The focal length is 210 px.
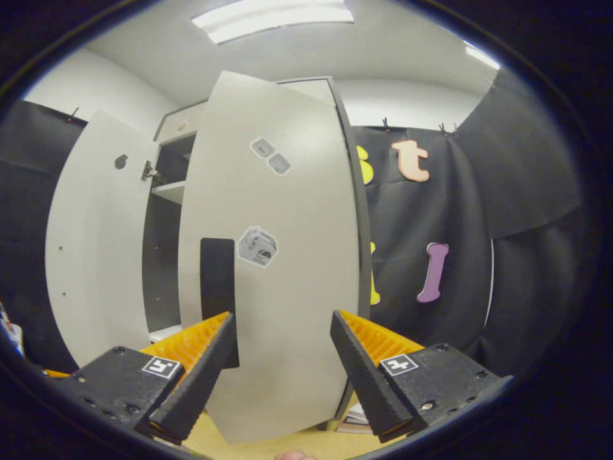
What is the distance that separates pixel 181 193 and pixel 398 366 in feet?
1.82

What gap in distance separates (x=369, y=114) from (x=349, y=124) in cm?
87.7

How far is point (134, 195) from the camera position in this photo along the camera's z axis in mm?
342

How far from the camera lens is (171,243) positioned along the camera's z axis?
1.622 ft

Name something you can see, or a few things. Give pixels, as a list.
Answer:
- handle [217,281]

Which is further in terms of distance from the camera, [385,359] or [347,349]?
[347,349]

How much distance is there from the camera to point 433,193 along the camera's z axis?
2.547 ft

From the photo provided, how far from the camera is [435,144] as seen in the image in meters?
0.83

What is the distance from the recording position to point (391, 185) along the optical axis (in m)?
0.82

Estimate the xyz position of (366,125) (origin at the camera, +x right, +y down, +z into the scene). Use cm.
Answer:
(35.4, -64.8, 96.1)

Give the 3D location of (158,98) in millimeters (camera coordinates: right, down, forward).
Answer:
(-1309, -1447, 1129)

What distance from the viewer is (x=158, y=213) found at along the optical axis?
43.4 cm

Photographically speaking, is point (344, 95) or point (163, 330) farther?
point (344, 95)

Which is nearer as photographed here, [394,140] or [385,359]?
[385,359]

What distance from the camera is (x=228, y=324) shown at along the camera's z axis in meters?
0.13

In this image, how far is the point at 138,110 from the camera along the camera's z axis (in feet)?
3.29

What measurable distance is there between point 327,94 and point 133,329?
2.551ft

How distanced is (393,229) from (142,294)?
0.87 meters
